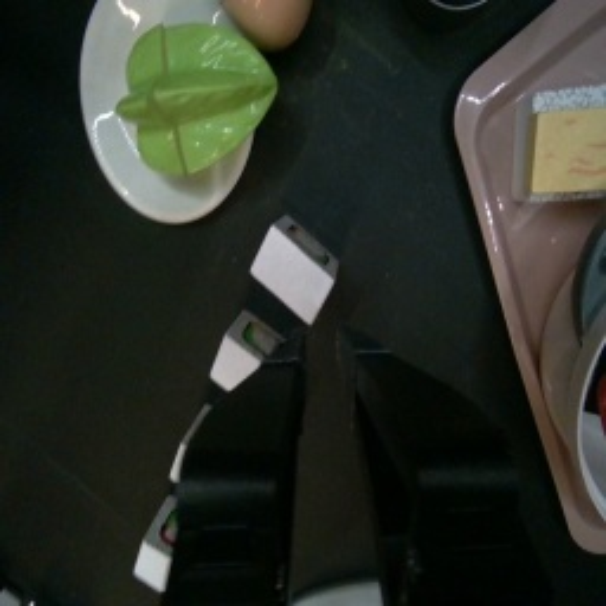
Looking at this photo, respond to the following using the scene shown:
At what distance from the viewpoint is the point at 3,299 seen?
0.823 ft

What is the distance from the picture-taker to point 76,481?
0.886 feet

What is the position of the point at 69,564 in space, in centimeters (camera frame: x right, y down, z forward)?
(-18.3, 15.4, 28.6)

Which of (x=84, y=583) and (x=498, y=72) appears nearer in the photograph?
(x=498, y=72)

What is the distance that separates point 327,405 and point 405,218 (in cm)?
9.6

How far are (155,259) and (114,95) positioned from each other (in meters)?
0.07

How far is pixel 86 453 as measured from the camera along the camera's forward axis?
0.865 feet

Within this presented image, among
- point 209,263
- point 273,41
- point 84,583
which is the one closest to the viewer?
point 273,41

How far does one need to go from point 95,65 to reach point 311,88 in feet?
0.38

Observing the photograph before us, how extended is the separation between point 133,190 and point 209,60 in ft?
0.25

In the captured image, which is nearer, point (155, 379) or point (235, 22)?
point (235, 22)

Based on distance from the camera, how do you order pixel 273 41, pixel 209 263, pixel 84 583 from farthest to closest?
pixel 84 583 > pixel 209 263 > pixel 273 41

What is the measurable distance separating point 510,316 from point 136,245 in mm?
217

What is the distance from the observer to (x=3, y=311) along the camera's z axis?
25.3 centimetres

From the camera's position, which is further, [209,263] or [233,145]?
[209,263]

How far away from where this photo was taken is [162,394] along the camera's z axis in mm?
245

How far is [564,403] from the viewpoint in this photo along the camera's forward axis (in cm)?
16.6

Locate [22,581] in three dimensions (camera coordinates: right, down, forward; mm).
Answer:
(-227, 169, 297)

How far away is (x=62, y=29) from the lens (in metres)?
0.21

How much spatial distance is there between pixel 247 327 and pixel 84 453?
15.5cm

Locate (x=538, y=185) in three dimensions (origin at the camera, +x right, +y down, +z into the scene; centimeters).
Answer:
(10.3, -3.8, 16.3)

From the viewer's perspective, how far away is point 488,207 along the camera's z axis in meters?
0.19

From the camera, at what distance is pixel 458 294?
8.12 inches
